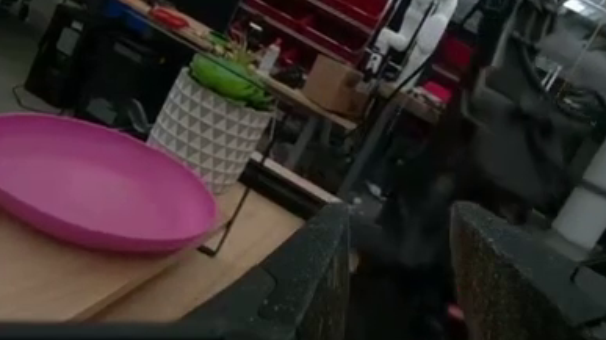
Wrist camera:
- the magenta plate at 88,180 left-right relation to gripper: Left
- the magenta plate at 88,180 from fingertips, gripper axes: Left by 0.253 m / down by 0.133 m / forward by 0.312 m
